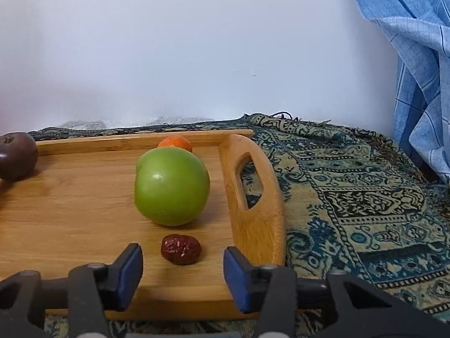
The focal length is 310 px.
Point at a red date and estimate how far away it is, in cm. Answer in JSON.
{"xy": [181, 249], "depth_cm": 19.6}
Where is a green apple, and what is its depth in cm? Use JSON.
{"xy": [171, 186], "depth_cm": 21.1}
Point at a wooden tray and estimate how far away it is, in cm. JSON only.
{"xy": [70, 210], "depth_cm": 26.9}
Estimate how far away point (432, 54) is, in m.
0.395
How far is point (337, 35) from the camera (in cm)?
49.6
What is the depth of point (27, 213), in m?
0.266
